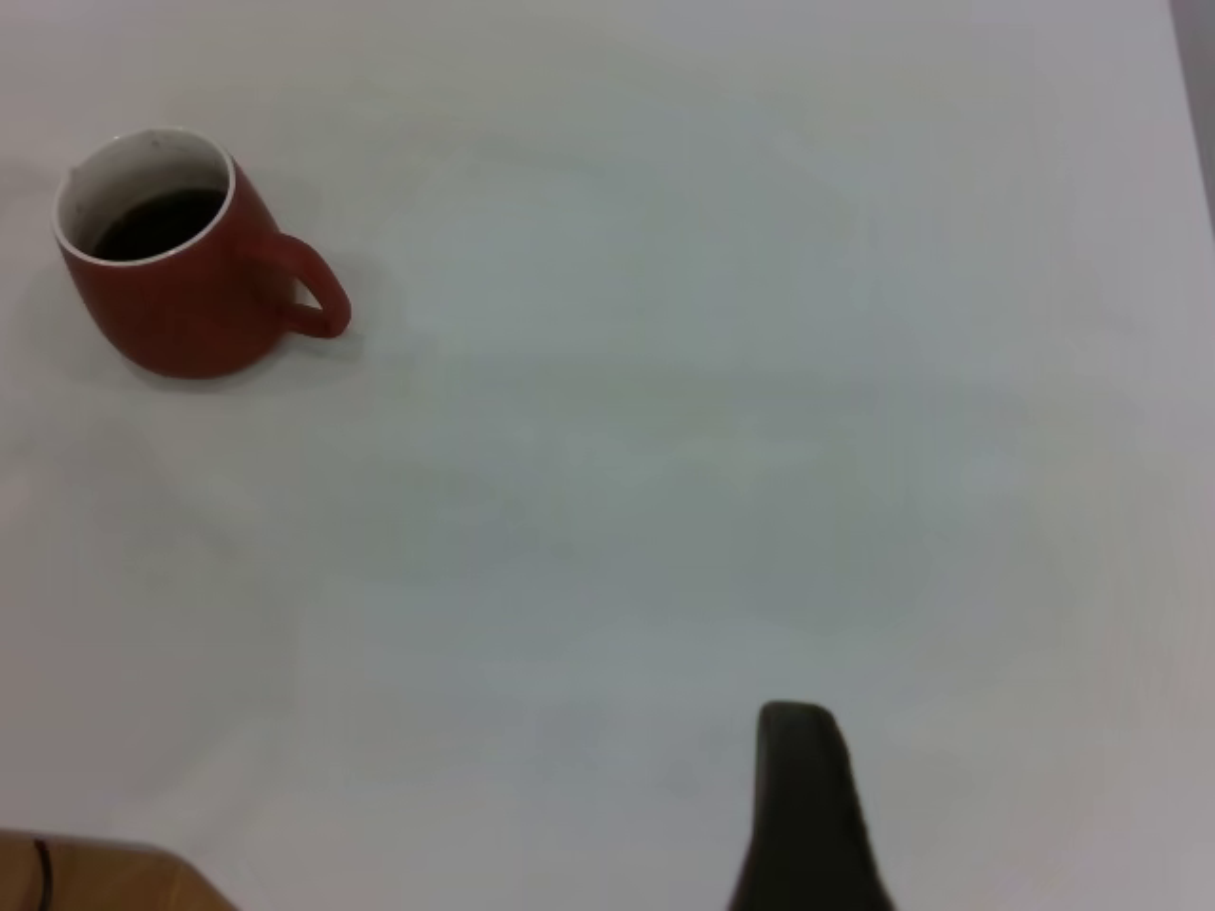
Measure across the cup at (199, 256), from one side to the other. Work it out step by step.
Actual size ≈ 9.9 cm
Opposite edges: (109, 337), (262, 201)
Size in the image = √((262 − 109)² + (337 − 201)²) = 205 px
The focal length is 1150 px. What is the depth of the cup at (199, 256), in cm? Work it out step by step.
Distance = focal length × actual size / size in the image = 1150 × 9.9 / 205 = 55.5 cm
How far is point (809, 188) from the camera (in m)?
0.630
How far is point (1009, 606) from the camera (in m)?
0.516
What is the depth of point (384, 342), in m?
0.588
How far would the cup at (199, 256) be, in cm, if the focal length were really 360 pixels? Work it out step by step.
Distance = focal length × actual size / size in the image = 360 × 9.9 / 205 = 17.4 cm
